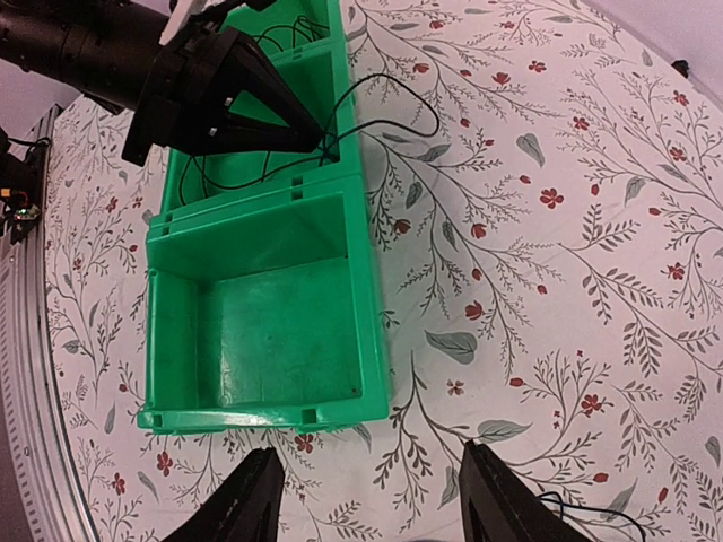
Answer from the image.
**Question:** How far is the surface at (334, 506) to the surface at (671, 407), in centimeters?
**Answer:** about 22.5 centimeters

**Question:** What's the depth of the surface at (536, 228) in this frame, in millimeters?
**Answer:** about 244 millimeters

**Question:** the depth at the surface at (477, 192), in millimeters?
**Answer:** about 263 millimeters

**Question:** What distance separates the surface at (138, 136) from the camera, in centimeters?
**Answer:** about 15.4 centimeters

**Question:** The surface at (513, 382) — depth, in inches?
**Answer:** about 8.4 inches

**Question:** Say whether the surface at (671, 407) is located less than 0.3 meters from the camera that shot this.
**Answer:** yes

